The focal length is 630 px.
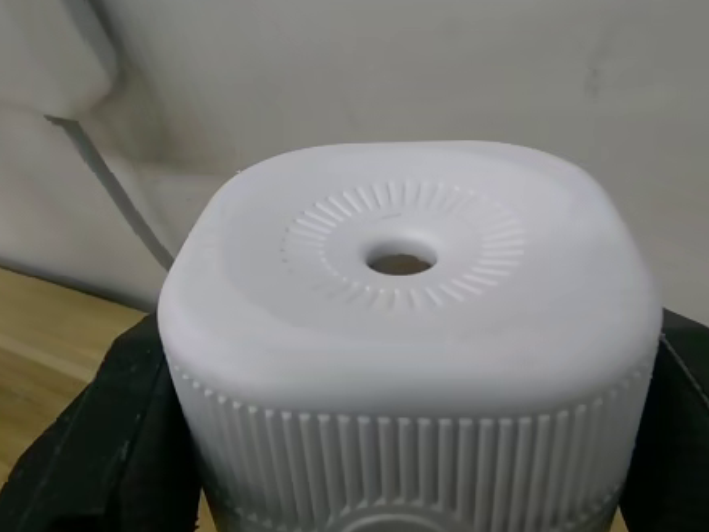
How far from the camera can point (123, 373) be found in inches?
2.84

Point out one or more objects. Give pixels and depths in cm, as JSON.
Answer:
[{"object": "white heater", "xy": [408, 379], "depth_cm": 5.8}]

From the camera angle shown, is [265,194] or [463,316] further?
[265,194]

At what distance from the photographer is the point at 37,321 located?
39.1cm

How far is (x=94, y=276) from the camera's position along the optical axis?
0.42 m

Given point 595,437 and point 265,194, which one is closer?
point 595,437

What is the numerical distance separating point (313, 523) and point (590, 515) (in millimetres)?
30

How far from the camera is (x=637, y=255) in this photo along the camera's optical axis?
2.86 inches

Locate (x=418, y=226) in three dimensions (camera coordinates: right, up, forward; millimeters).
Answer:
(8, 5, 82)

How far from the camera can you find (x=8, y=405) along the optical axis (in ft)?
1.16

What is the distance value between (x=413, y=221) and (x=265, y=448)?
0.04 m

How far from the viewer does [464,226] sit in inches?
3.17

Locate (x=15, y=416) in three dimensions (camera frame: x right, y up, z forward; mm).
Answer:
(-190, -84, 348)

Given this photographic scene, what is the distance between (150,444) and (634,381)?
0.161 ft

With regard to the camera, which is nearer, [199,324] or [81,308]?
[199,324]

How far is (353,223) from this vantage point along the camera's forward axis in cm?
8.3

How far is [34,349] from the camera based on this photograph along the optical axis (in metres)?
0.38
